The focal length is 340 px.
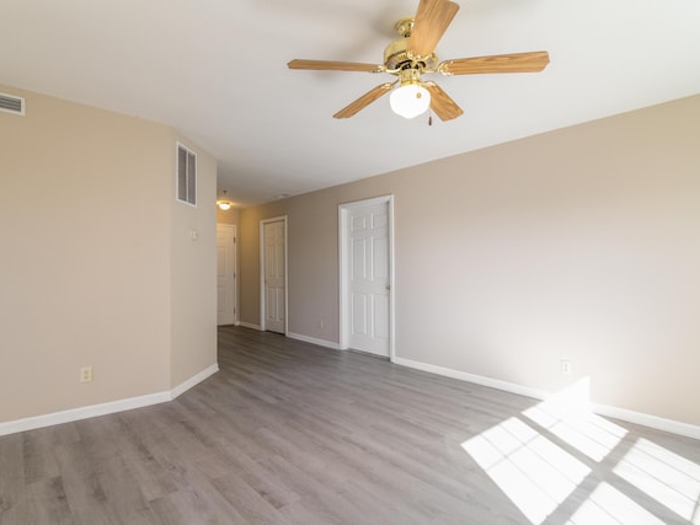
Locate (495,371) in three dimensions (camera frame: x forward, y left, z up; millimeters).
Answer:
(3565, -1479, -1120)

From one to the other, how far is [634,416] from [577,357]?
55 cm

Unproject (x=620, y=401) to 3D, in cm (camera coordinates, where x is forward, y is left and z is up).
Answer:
(288, -221, -114)

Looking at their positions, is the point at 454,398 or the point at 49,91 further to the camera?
the point at 454,398

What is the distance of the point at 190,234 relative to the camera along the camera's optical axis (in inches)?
137

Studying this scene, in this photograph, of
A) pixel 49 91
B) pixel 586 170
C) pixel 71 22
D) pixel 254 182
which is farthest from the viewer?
pixel 254 182

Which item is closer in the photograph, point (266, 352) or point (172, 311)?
point (172, 311)

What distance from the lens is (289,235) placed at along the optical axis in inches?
237

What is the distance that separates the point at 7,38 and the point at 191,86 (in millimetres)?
959

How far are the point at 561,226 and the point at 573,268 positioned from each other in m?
0.39

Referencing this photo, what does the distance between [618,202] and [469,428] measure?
2.21 meters

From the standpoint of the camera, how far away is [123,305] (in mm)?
2908

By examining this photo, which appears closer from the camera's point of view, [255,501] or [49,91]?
[255,501]

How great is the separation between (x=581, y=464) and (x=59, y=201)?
416 centimetres

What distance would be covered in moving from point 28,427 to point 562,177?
481 cm

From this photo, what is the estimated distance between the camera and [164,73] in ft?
7.28

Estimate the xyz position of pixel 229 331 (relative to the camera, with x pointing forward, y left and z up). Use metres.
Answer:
(6.54, 2.32, -1.32)

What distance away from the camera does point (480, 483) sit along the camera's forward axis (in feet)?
6.57

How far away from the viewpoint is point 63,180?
2659 mm

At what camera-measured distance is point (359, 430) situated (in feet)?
8.63

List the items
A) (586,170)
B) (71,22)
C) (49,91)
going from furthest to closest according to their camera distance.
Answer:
(586,170) > (49,91) > (71,22)

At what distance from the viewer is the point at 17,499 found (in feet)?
5.87

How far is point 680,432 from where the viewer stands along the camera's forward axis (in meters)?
2.62
